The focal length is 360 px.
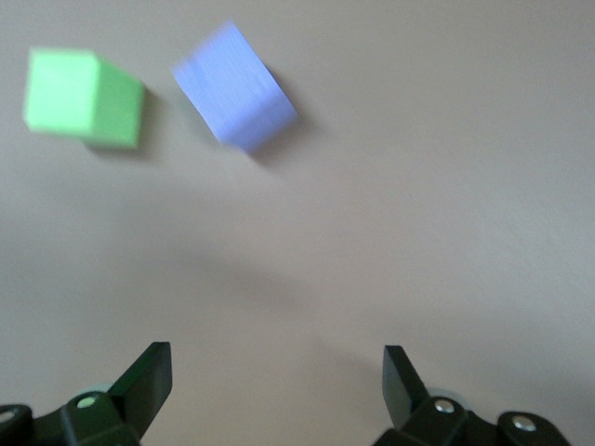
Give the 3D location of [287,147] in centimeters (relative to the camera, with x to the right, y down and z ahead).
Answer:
(-1.1, -7.0, 31.7)

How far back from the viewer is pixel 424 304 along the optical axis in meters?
0.301

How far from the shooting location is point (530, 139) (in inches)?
11.26

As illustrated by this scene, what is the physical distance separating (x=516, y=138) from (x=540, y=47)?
73mm

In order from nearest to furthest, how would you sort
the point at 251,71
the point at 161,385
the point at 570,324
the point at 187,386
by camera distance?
1. the point at 161,385
2. the point at 251,71
3. the point at 570,324
4. the point at 187,386

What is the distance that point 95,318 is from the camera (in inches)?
13.72

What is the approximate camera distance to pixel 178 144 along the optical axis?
0.332 m

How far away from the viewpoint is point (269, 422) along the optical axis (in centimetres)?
32.3

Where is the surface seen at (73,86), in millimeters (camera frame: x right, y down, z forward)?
(-178, -110, 281)

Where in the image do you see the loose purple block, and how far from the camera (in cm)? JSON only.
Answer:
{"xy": [235, 87], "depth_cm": 25.9}

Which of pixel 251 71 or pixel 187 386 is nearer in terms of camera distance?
pixel 251 71

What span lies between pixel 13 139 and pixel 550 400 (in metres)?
0.544

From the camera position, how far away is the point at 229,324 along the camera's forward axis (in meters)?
0.327

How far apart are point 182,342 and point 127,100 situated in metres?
0.226

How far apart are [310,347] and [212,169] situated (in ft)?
0.596

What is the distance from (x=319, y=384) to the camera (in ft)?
1.034

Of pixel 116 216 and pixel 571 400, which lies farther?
pixel 116 216

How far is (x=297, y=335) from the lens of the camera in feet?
1.043
